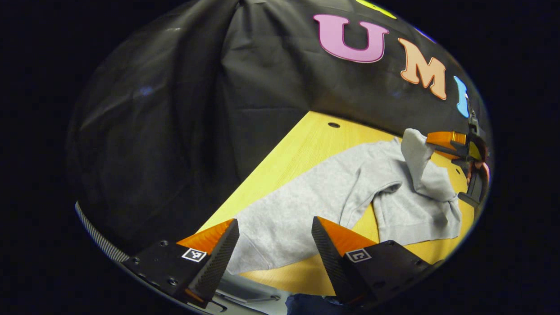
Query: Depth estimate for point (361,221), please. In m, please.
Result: 0.198
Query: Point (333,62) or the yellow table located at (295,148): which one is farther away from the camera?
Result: point (333,62)
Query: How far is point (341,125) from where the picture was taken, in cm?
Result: 54.1
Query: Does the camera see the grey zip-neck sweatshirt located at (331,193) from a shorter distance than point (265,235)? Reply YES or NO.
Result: NO.
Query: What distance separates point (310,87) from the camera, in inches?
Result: 22.7
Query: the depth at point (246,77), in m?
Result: 0.526
